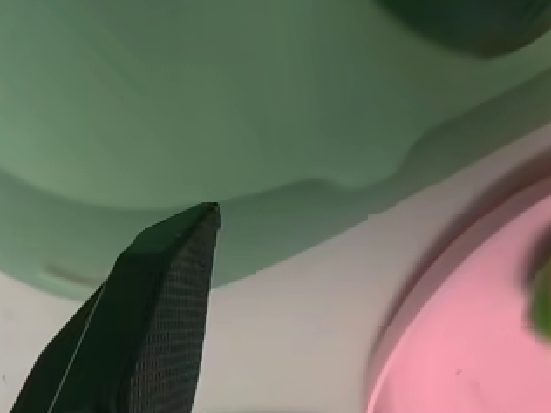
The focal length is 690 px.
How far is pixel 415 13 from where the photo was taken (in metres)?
0.194

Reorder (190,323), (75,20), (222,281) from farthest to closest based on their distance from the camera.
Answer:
(222,281) → (75,20) → (190,323)

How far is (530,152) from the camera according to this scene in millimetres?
232

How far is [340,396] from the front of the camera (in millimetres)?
259

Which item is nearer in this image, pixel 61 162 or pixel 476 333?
pixel 61 162

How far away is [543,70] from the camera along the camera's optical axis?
21.6 cm

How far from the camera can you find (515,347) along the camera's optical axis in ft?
0.886

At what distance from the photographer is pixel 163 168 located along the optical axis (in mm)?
196

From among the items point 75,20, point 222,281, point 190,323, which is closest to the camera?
point 190,323

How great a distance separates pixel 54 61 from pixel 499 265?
16.3 cm

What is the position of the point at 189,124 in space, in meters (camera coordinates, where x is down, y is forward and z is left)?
(-0.023, 0.192, 0.023)

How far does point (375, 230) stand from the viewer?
22.7 cm

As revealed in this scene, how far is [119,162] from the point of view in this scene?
0.627 feet

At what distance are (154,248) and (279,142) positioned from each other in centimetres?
9.8

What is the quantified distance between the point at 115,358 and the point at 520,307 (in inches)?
8.21

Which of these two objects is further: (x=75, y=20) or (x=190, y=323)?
(x=75, y=20)

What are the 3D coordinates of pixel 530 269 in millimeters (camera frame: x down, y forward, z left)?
(24, 252, -97)

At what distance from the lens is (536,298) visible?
25.8cm

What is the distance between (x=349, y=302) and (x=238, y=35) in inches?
4.04

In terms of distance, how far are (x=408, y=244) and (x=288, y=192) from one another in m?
0.052

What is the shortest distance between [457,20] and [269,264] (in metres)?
0.095

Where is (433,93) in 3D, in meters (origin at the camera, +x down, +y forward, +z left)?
(-0.035, 0.208, -0.049)

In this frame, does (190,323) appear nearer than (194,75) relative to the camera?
Yes
